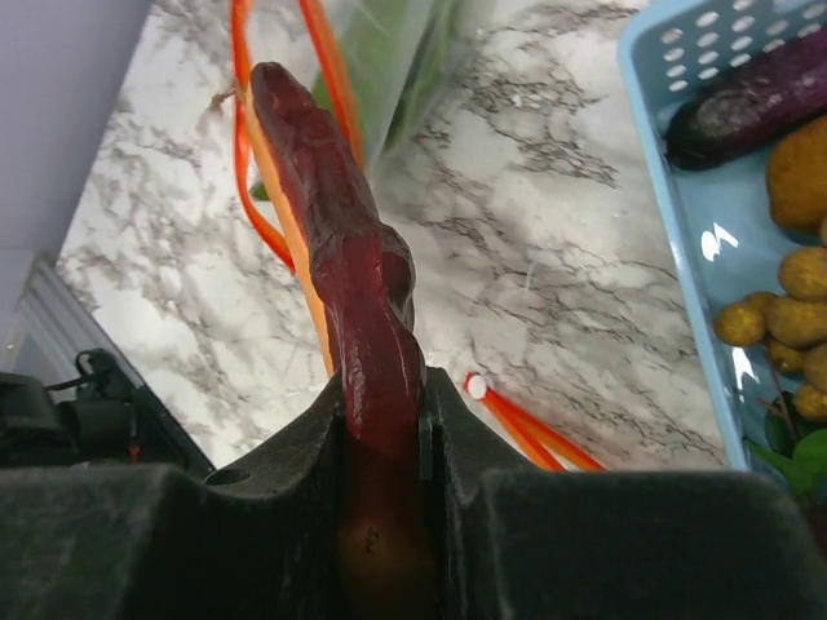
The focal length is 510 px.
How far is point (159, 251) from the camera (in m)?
0.529
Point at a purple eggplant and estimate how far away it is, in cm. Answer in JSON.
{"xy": [773, 93], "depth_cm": 23.5}
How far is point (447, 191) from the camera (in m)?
0.364
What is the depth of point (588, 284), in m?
0.313
